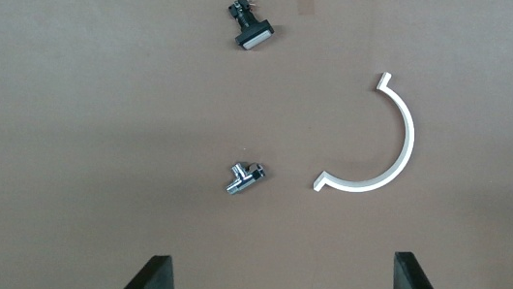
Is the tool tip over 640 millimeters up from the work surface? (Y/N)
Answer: N
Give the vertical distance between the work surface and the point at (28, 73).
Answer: roughly 0 millimeters
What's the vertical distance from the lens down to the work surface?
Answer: roughly 539 millimeters
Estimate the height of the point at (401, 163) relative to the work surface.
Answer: roughly 16 millimeters
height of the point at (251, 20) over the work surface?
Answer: roughly 18 millimeters
